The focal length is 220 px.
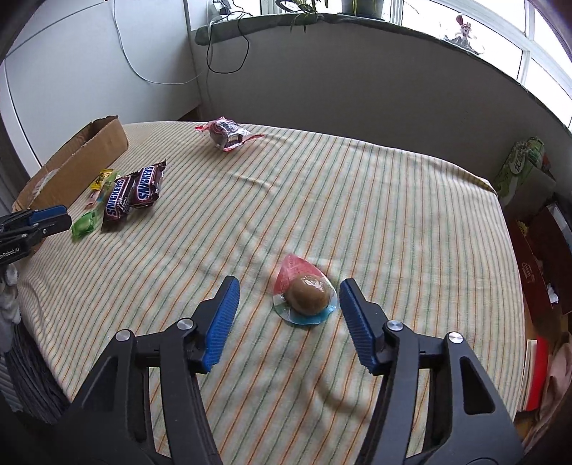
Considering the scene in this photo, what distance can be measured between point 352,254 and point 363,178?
9.3 cm

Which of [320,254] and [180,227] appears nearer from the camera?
[320,254]

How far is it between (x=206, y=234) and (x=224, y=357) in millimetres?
102

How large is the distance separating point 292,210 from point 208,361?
0.144 m

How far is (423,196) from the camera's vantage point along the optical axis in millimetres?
196

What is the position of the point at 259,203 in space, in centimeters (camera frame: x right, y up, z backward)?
(-2.5, 2.0, -19.8)

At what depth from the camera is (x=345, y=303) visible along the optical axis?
10.4cm

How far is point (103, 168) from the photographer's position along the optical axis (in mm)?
259

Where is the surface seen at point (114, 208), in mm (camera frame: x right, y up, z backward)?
(-185, 19, -183)

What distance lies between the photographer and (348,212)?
188 mm

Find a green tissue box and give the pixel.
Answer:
(522, 167)

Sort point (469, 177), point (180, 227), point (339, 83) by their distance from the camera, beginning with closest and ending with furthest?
point (180, 227)
point (469, 177)
point (339, 83)

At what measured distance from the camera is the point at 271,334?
126 mm

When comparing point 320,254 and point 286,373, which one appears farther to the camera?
point 320,254

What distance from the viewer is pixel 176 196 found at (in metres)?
0.210

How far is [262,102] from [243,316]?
0.684 metres

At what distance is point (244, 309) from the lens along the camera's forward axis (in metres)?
0.138

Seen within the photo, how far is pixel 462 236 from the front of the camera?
0.533 feet
